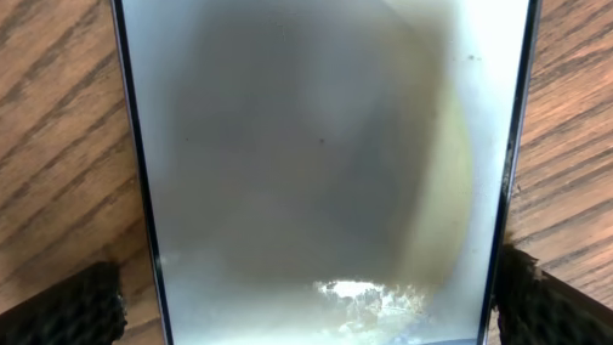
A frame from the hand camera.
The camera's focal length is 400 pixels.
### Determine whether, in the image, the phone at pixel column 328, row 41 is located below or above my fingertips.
above

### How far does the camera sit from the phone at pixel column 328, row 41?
0.078 metres

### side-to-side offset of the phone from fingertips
0.007 metres right

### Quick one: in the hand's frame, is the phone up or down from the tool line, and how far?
0.056 metres up

